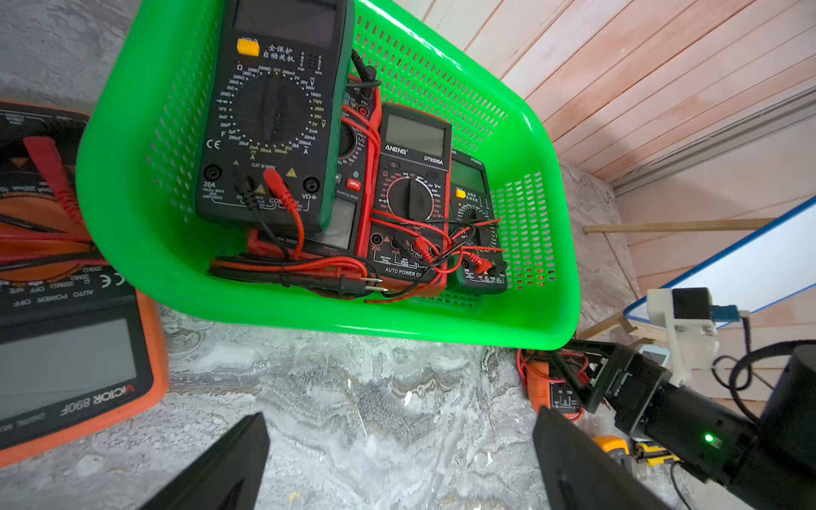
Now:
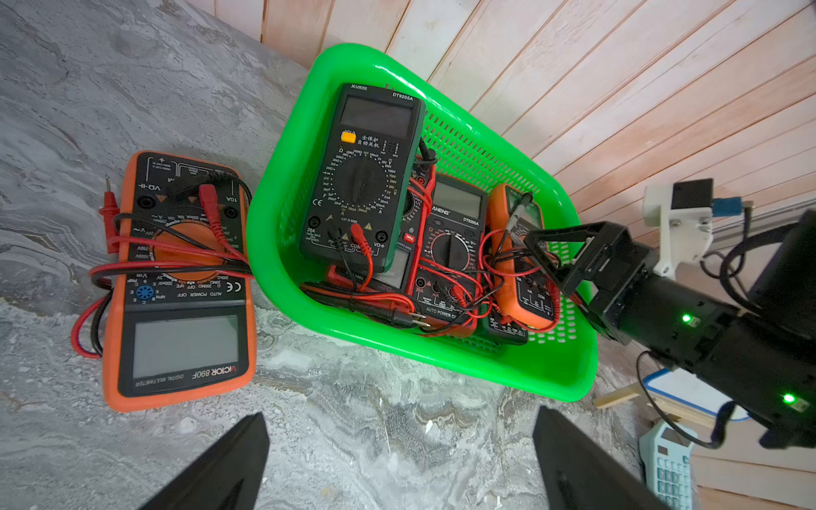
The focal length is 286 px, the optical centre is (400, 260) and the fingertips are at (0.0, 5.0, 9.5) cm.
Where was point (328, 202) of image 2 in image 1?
[230, 143]
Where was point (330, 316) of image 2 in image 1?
[255, 299]
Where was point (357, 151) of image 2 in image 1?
[264, 68]
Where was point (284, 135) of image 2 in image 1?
[127, 48]
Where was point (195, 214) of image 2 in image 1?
[28, 184]
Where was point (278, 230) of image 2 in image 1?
[151, 191]
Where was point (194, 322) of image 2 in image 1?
[55, 336]
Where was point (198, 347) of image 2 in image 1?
[66, 370]
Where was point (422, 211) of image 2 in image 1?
[367, 149]
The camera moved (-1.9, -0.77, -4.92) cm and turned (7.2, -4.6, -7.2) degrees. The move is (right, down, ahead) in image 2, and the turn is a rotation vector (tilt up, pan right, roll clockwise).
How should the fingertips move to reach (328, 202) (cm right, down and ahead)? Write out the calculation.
Match in image 1: (230, 143)
Lens distortion: small
With the camera's turn undone = (230, 143) rotated by (-7.2, 4.6, 7.2) degrees = (279, 170)
Parallax in x = 279 − 328 = -49 px
Pixels from centre = 279 − 400 = -121 px
Depth = (focal length × move right − pixels from centre × move ahead) / parallax = (286 × (-1.9) − (-121) × (-4.92)) / (-49) = (-543.4 − 595.32) / (-49) = -1138.72 / (-49) = 23.2 cm
Right of the camera ≈ -5.9 cm
Down from the camera ≈ -4.4 cm
From the fingertips = (right, down, depth) − fingertips = (-5.9, -4.4, 23.2) − (0.0, 5.0, 9.5) = (-5.9, -9.4, 13.7) cm
Between the fingers? no
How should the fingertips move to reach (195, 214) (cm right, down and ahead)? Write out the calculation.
Match in image 1: (28, 184)
Lens distortion: small
With the camera's turn undone = (28, 184) rotated by (-7.2, 4.6, 7.2) degrees = (103, 188)
Parallax in x = 103 − 195 = -92 px
Pixels from centre = 103 − 400 = -297 px
Depth = (focal length × move right − pixels from centre × move ahead) / parallax = (286 × (-1.9) − (-297) × (-4.92)) / (-92) = (-543.4 − 1461.24) / (-92) = -2004.64 / (-92) = 21.8 cm
Right of the camera ≈ -15.7 cm
Down from the camera ≈ -3.3 cm
From the fingertips = (right, down, depth) − fingertips = (-15.7, -3.3, 21.8) − (0.0, 5.0, 9.5) = (-15.7, -8.3, 12.3) cm
Between the fingers? no
